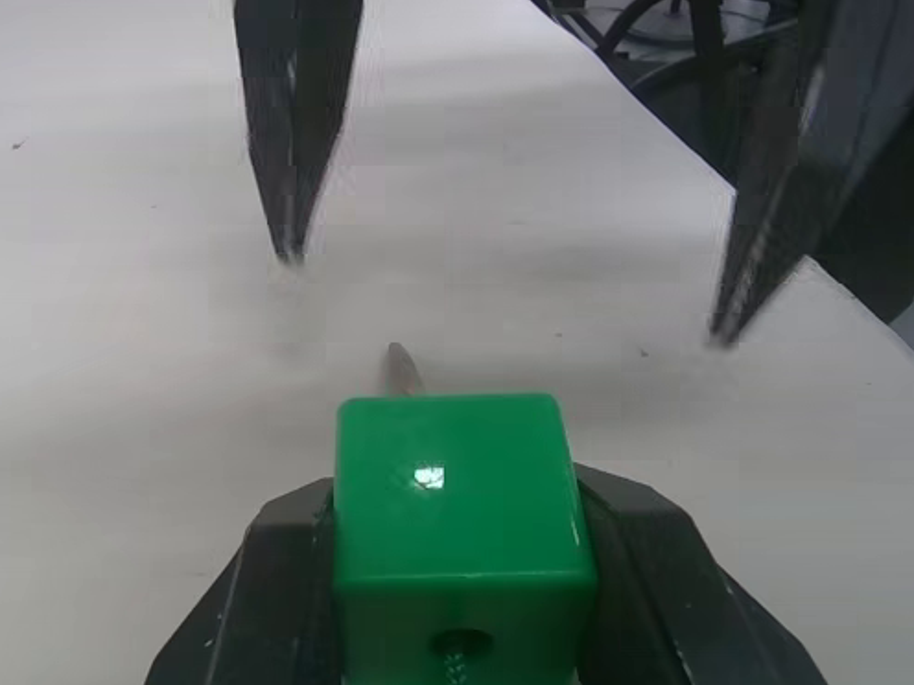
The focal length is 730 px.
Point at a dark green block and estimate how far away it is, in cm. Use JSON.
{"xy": [463, 516], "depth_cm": 7.9}
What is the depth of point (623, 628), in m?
0.070
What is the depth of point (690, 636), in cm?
6.3
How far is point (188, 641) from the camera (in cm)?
6.6
